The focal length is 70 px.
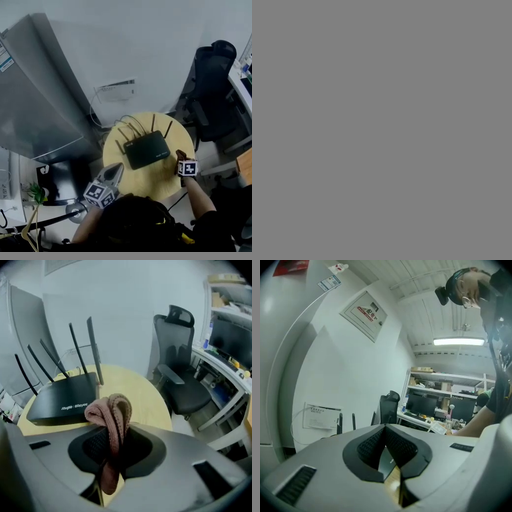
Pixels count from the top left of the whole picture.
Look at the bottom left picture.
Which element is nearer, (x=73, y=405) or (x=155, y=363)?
(x=73, y=405)

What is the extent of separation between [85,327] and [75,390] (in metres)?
0.561

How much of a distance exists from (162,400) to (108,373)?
0.246m

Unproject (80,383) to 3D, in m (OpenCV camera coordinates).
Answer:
(-0.148, -0.008, 0.211)

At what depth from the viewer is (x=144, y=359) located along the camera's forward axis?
72.4 cm

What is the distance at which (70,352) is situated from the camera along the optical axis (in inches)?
20.80

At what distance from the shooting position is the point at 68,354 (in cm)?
53.5

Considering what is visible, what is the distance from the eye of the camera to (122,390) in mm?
246

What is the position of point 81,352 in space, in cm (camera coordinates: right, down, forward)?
(-39.1, -29.8, 54.4)

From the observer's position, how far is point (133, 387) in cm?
25.7

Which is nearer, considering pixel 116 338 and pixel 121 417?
pixel 121 417

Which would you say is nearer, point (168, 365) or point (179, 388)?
point (179, 388)

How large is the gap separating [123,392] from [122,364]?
538mm

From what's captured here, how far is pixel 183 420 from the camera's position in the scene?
83.4 centimetres

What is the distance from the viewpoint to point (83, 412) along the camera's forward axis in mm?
139

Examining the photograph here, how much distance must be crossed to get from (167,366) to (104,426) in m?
0.583

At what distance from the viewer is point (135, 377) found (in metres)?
0.299

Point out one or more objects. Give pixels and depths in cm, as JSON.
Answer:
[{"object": "cloth", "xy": [111, 416], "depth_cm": 8.4}]
